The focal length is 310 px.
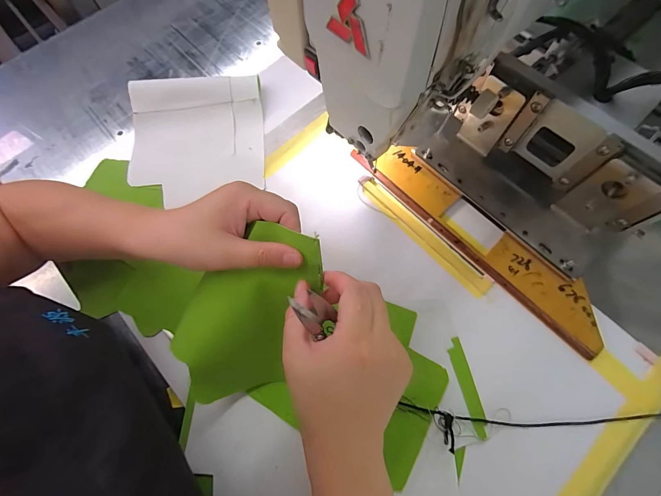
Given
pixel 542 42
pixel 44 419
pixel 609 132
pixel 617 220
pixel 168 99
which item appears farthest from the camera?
pixel 168 99

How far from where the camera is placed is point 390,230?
0.365 meters

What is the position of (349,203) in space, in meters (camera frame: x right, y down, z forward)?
(0.023, -0.055, 0.379)

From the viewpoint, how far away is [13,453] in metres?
0.179

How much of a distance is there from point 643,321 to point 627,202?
13.5cm

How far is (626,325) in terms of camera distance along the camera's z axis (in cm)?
32.8

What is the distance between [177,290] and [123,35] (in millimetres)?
441

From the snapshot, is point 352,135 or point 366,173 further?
point 366,173

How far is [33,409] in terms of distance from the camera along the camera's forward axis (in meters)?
0.193

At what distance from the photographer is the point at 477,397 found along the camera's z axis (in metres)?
0.301

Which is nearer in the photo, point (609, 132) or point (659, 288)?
point (609, 132)

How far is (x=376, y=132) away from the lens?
265 millimetres

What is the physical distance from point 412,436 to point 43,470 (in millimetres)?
269

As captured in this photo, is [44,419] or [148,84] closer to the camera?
[44,419]

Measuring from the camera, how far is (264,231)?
22.9 centimetres

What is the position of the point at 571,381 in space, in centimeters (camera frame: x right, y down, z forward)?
(23.4, 13.0, 30.3)

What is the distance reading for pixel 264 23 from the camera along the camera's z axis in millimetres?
492

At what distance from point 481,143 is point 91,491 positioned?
46.7cm

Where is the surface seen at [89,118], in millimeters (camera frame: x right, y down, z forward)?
(-337, -180, 435)

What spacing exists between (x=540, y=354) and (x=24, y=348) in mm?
436

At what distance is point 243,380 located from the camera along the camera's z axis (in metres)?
0.288

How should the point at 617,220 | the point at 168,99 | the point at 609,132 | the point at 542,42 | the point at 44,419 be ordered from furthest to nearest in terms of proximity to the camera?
the point at 168,99
the point at 542,42
the point at 617,220
the point at 609,132
the point at 44,419

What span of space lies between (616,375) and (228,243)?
380 mm
